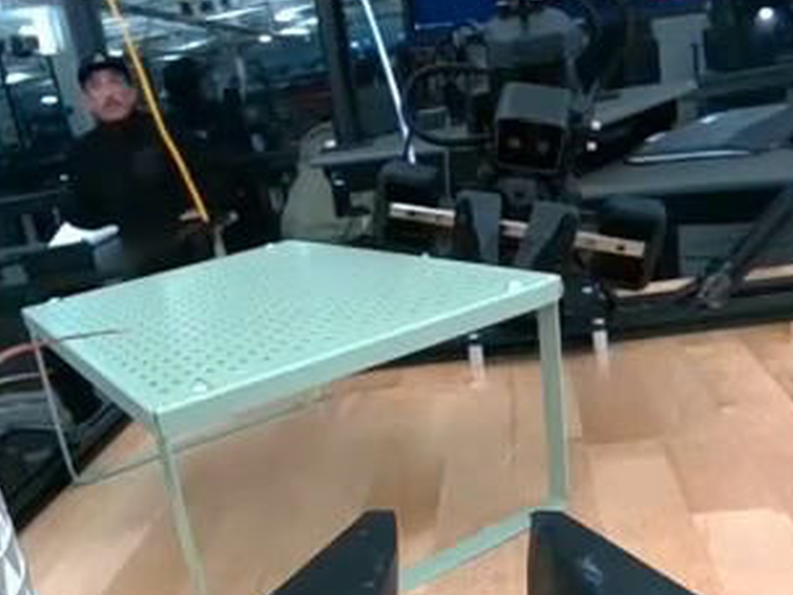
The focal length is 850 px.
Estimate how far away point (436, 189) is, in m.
0.566
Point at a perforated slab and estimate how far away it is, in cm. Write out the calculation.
Pixel: (272, 322)
Opposite edges: (83, 376), (505, 269)
Apparent size = √((505 - 83)² + (376 - 269)²) = 435 px
Actual size ≈ 22.8 cm
Distance = focal length · actual size / apparent size = 850 · 22.8 / 435 = 44.6 cm
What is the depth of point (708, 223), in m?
1.008
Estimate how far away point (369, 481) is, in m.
0.556
